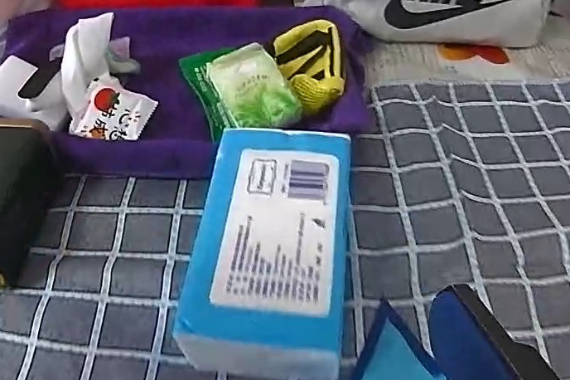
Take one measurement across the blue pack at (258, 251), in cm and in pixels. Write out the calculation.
True size ≈ 9.0 cm
Opposite edges: (192, 246), (349, 260)
Apparent size = √((349 - 192)² + (260 - 246)²) = 158 px
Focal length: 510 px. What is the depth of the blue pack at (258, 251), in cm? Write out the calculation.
Depth = focal length × true size / apparent size = 510 × 9.0 / 158 = 29.1 cm
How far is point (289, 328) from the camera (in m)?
0.247
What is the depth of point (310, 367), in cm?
25.6
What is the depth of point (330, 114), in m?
0.414
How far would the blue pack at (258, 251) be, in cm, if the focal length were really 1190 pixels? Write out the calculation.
Depth = focal length × true size / apparent size = 1190 × 9.0 / 158 = 67.8 cm
